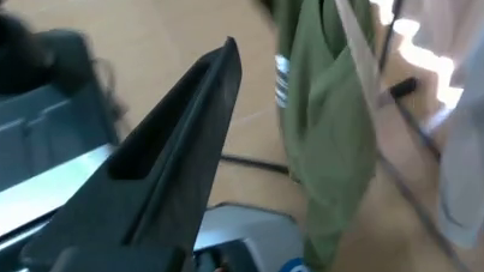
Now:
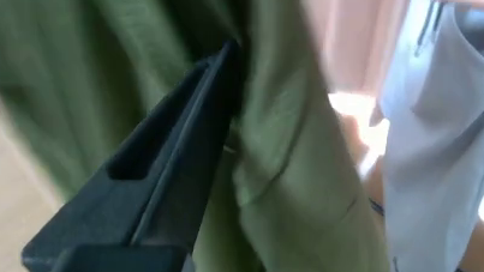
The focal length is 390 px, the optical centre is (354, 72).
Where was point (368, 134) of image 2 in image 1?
[446, 92]
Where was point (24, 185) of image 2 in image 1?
[169, 61]
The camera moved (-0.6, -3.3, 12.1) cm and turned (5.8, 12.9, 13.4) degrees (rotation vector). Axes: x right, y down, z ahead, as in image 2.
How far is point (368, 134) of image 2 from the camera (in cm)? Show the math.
Match in image 1: (446, 92)
Lens distortion: small
With the camera's turn undone = (446, 92) rotated by (-5.8, -12.9, -13.4) degrees = (364, 119)
Shift in y = 119 - 134 = -15 px
Pixels from centre = 119 - 72 = 47 px
Depth = (focal length * move down - pixels from centre * move ahead) / shift = (390 * (-3.3) - 47 * 12.1) / (-15) = (-1287 - 568.7) / (-15) = -1855.7 / (-15) = 123.7 cm
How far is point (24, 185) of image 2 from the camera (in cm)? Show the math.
Match in image 1: (169, 61)
Lens distortion: too large to triangulate
Estimated depth ~ 103.7 cm
